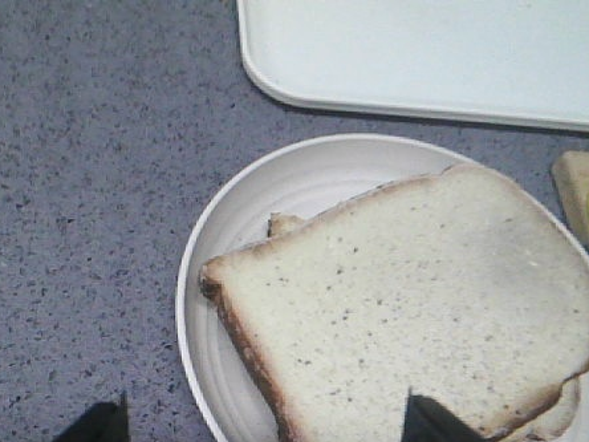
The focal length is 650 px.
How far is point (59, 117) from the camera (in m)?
0.317
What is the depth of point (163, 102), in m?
0.336
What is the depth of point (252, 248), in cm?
25.3
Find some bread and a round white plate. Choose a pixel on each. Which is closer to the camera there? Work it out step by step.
Bread: pixel (439, 288), depth ≈ 25.2 cm
Round white plate: pixel (304, 178), depth ≈ 31.1 cm
Compare the depths: 25.2 < 31.1
Answer: bread
